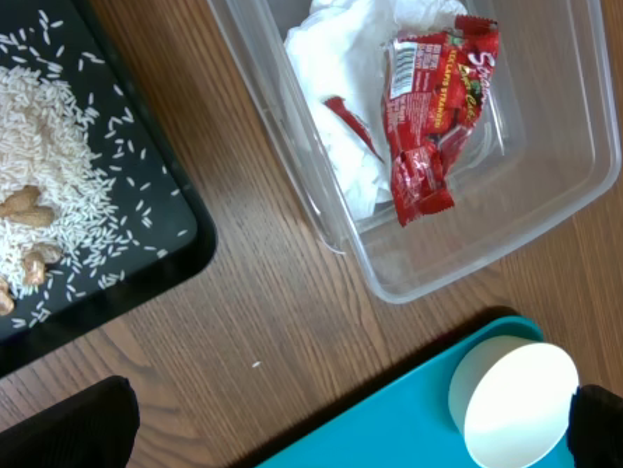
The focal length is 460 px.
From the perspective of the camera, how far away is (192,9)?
11.20 inches

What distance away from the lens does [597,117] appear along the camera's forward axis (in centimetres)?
27.1

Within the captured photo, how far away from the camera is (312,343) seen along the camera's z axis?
0.354 m

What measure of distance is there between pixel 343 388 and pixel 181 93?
0.827ft

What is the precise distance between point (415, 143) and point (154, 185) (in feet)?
0.548

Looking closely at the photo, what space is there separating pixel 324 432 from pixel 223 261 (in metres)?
0.165

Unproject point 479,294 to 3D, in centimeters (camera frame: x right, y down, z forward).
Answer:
(14.9, 5.4, 38.9)

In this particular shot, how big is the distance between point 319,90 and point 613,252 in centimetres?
34.5

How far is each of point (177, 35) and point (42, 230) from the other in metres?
0.141

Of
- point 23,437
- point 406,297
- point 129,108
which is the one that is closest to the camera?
point 23,437

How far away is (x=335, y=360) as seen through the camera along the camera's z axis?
363mm

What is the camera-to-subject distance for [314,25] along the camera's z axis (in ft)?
0.859

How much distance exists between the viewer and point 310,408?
1.199 feet

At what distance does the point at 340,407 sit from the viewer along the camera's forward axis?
37.4 centimetres

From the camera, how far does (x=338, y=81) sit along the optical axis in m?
0.287

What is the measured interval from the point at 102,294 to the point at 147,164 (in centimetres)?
8.9

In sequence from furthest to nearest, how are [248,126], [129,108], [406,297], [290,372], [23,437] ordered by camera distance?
[290,372]
[248,126]
[129,108]
[406,297]
[23,437]

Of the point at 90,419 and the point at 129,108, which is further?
the point at 129,108

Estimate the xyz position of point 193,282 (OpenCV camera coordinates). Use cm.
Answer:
(-8.0, 3.3, 32.0)

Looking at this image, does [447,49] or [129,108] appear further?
[129,108]

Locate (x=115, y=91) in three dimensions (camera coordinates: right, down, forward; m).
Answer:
(-0.115, -0.084, 0.281)

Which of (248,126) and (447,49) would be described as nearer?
(447,49)

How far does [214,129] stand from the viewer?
30.3cm
